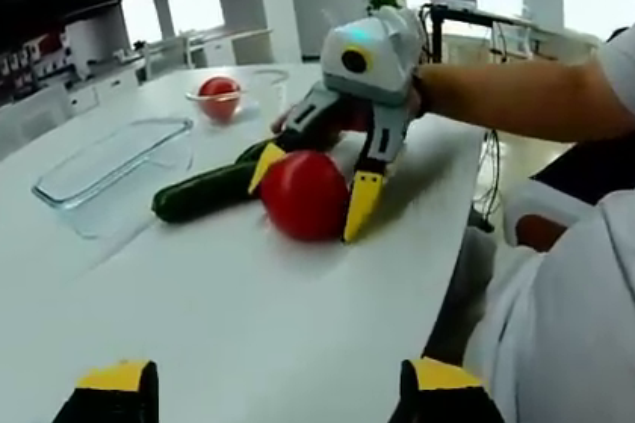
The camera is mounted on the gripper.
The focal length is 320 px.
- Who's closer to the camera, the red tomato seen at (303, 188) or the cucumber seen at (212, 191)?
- the red tomato
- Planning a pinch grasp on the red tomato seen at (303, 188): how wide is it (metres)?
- 0.065 m
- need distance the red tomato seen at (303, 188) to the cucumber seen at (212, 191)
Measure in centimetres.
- 10.6 cm
